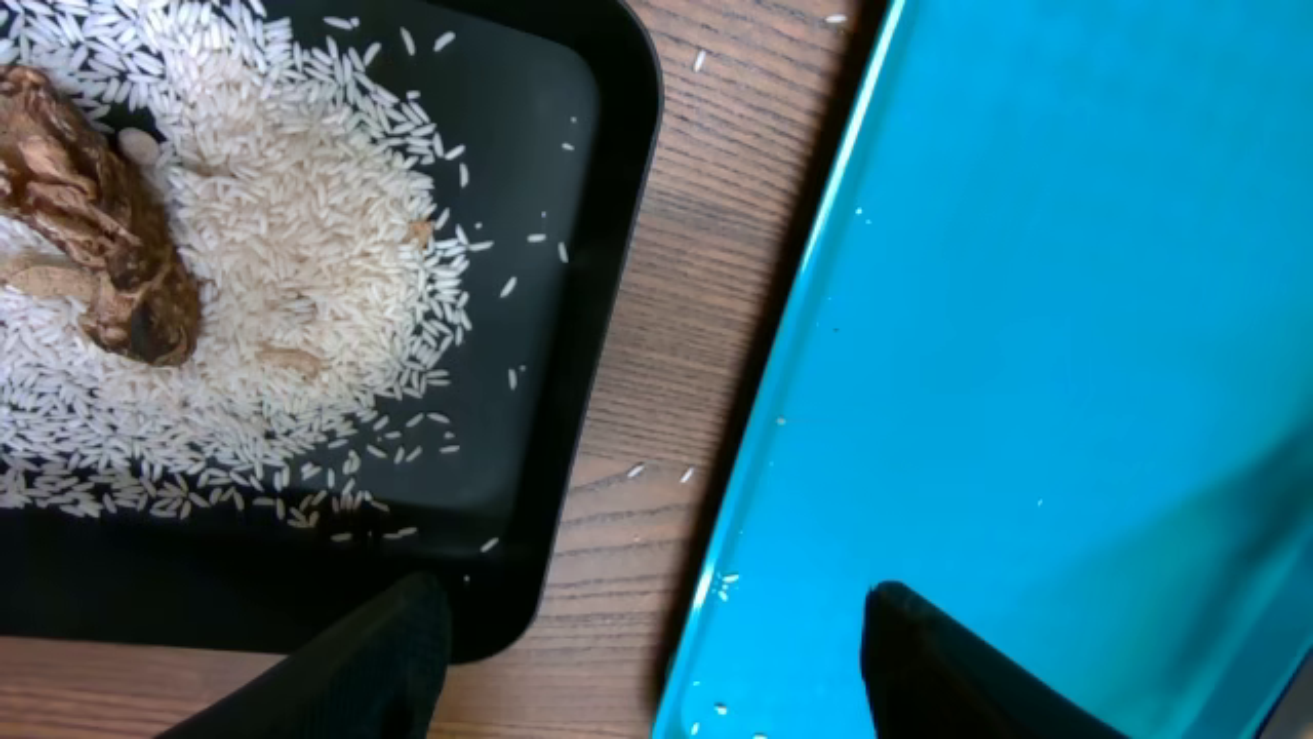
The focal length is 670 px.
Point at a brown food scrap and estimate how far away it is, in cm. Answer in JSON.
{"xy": [74, 193], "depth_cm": 15.1}
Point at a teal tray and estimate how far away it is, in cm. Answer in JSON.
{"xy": [1028, 450], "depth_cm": 25.5}
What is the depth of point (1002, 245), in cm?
22.2
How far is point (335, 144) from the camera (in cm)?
17.4
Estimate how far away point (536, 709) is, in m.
0.26
